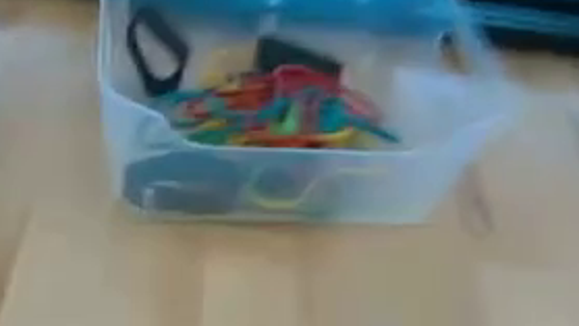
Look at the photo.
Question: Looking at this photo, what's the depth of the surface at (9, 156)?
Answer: About 36.1 cm.

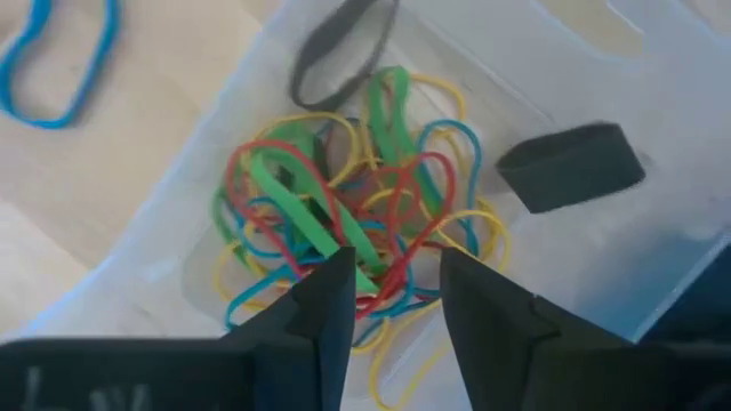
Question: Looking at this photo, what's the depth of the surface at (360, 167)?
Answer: About 15.8 cm.

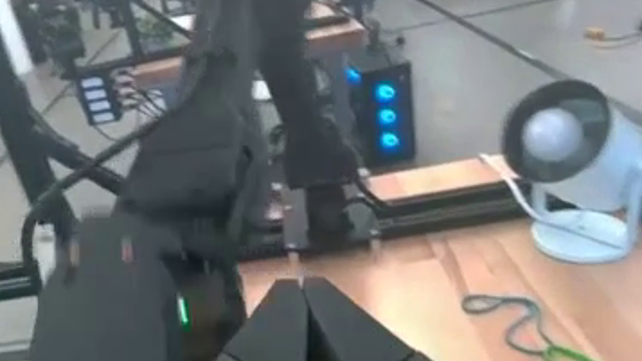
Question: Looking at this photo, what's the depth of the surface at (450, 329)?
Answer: About 61.7 cm.

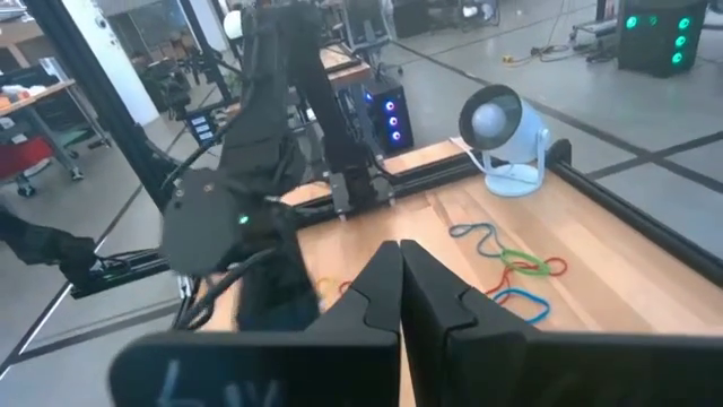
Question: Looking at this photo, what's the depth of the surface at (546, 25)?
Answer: About 485.1 cm.

